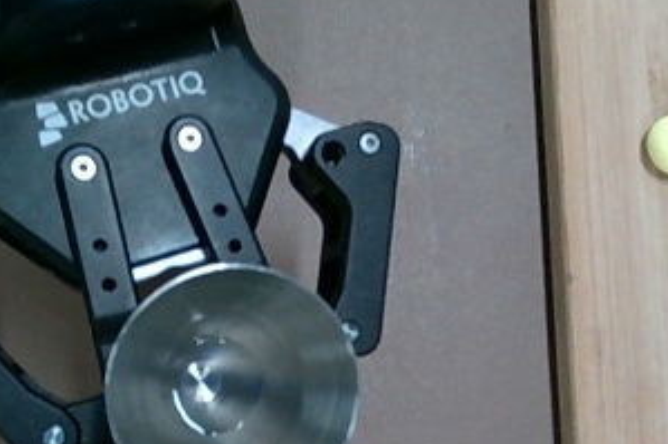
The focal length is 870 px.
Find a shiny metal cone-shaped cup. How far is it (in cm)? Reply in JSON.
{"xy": [231, 375], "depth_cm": 16.2}
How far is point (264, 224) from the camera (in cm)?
31.3
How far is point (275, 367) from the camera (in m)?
0.161
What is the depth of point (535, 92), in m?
0.326
